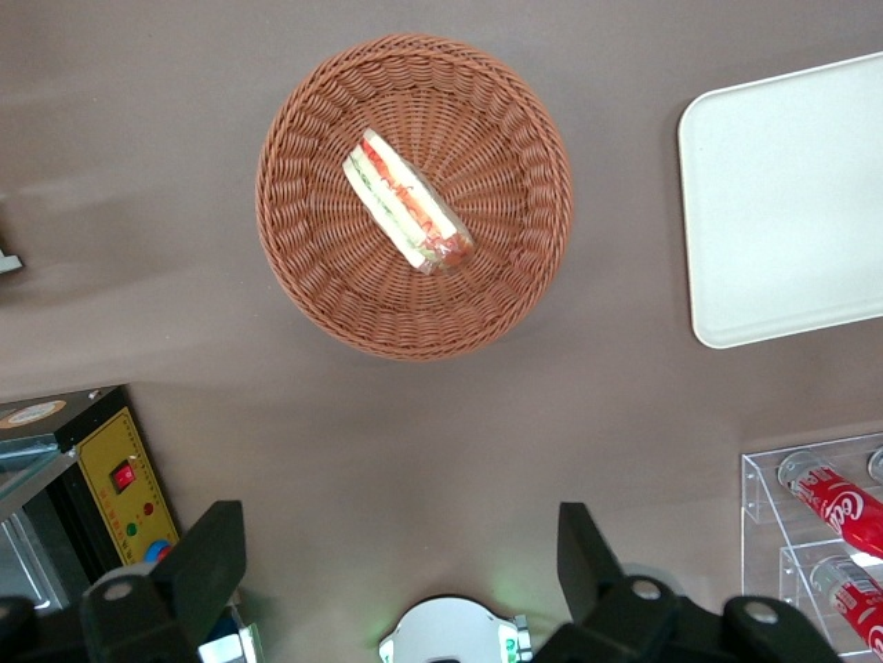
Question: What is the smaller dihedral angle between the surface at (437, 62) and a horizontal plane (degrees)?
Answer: 66

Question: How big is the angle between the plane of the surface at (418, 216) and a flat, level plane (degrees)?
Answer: 42

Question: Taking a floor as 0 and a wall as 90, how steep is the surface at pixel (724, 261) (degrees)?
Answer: 0

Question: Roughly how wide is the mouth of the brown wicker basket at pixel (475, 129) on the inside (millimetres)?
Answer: 273

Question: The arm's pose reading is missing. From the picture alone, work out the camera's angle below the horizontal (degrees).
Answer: 72

